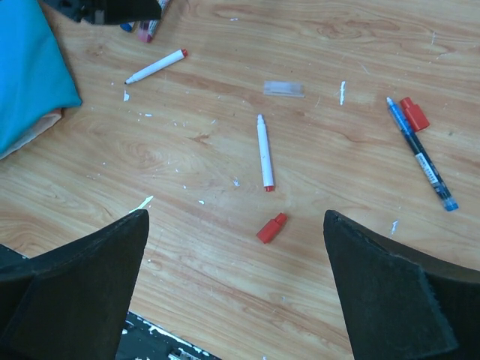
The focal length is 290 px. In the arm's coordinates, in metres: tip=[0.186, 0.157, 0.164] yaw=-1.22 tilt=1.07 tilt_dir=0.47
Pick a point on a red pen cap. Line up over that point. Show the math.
Red pen cap: pixel (274, 225)
Spot straight below the gripper: (262, 225)
Offset right in the picture ~ 0.013 m
Offset up in the picture ~ 0.000 m
Picture right, in the arm's axes = (cos(yaw), sin(yaw)) = (cos(-1.22), sin(-1.22)) = (0.344, -0.939)
Picture up, in the arm's axes = (-sin(yaw), cos(yaw)) = (0.939, 0.344)
Move = offset right * picture right + offset up * picture up = 0.013 * (0.344, -0.939) + 0.000 * (0.939, 0.344) = (0.004, -0.012) m
New position = tip + move = (0.186, 0.157) + (0.004, -0.012) = (0.190, 0.145) m
Length of the move = sqrt(0.004**2 + (-0.012)**2) = 0.013 m
Lined up to begin with (within 0.02 m)? 0.013 < 0.02, so yes
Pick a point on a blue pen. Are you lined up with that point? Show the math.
Blue pen: pixel (451, 205)
Spot straight below the gripper: (262, 225)
Offset right in the picture ~ 0.170 m
Offset up in the picture ~ 0.017 m
Picture right, in the arm's axes = (cos(yaw), sin(yaw)) = (cos(-1.22), sin(-1.22)) = (0.344, -0.939)
Picture up, in the arm's axes = (-sin(yaw), cos(yaw)) = (0.939, 0.344)
Move = offset right * picture right + offset up * picture up = 0.170 * (0.344, -0.939) + 0.017 * (0.939, 0.344) = (0.074, -0.154) m
New position = tip + move = (0.186, 0.157) + (0.074, -0.154) = (0.260, 0.003) m
Length of the move = sqrt(0.074**2 + (-0.154)**2) = 0.171 m
Lined up (within 0.02 m)? 0.171 >= 0.02, so no
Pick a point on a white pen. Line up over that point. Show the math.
White pen: pixel (267, 174)
Spot straight below the gripper: (262, 225)
Offset right in the picture ~ 0.007 m
Offset up in the picture ~ 0.051 m
Picture right, in the arm's axes = (cos(yaw), sin(yaw)) = (cos(-1.22), sin(-1.22)) = (0.344, -0.939)
Picture up, in the arm's axes = (-sin(yaw), cos(yaw)) = (0.939, 0.344)
Move = offset right * picture right + offset up * picture up = 0.007 * (0.344, -0.939) + 0.051 * (0.939, 0.344) = (0.050, 0.011) m
New position = tip + move = (0.186, 0.157) + (0.050, 0.011) = (0.236, 0.168) m
Length of the move = sqrt(0.050**2 + 0.011**2) = 0.051 m
Lined up to begin with (within 0.02 m)? 0.051 >= 0.02, so no
